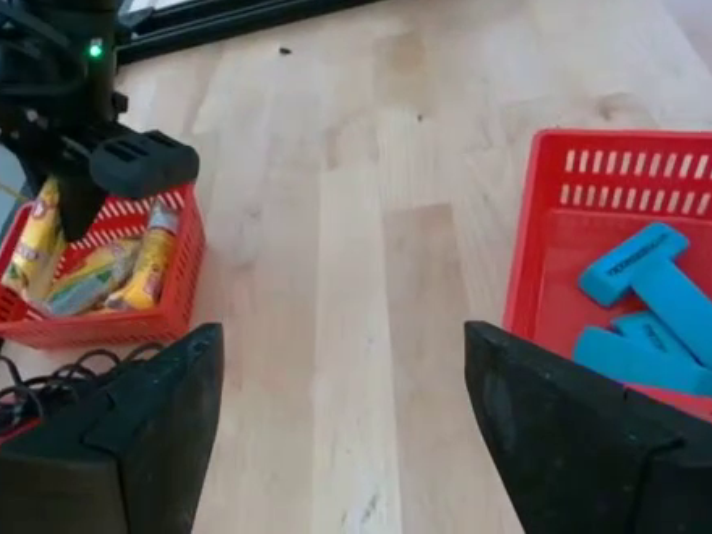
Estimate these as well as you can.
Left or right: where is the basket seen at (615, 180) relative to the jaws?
right
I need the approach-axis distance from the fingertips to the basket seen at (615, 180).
8.0 in
